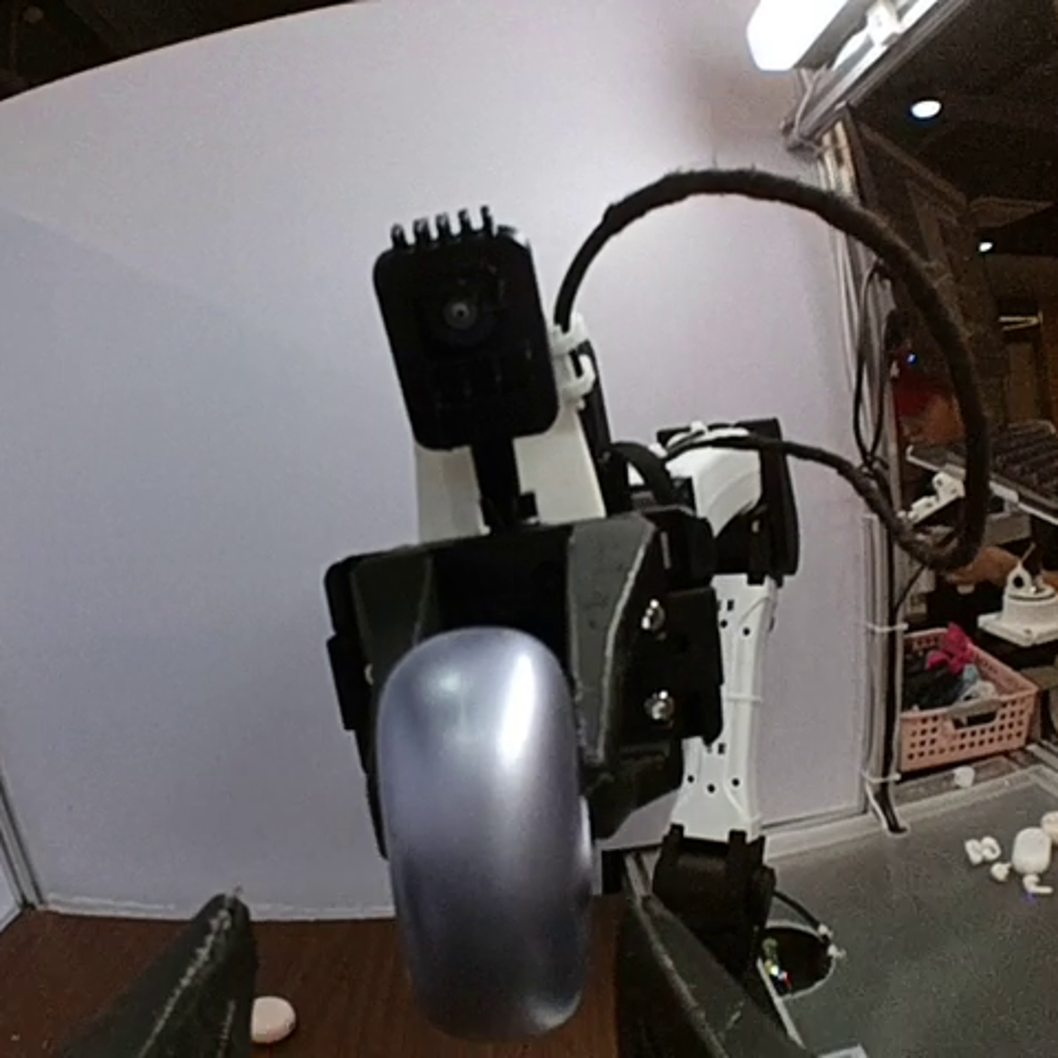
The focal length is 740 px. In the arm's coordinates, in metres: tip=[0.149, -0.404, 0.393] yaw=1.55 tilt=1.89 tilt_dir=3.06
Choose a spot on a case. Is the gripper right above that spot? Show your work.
Case: at (486, 827)
Where the gripper would land: (435, 937)
Offset right in the image ≈ 0.010 m
Offset up in the image ≈ -0.006 m, after correcting for the viewing angle (in raw pixels, the point is above the landing spot)
Image right, in the arm's axes = (cos(yaw), sin(yaw)) = (cos(1.55), sin(1.55)) = (0.021, 1.000)
Image up, in the arm's axes = (-sin(yaw), cos(yaw)) = (-1.000, 0.021)
Move = offset right · image right + offset up · image up = 0.010 · (0.021, 1.000) + (-0.006) · (-1.000, 0.021) = (0.006, 0.010) m
Goal = tip + move = (0.149, -0.404) + (0.006, 0.010) = (0.155, -0.394) m
Distance to move = √(0.006² + 0.010²) = 0.012 m
Lined up (within 0.02 m)? 0.012 < 0.02, so yes
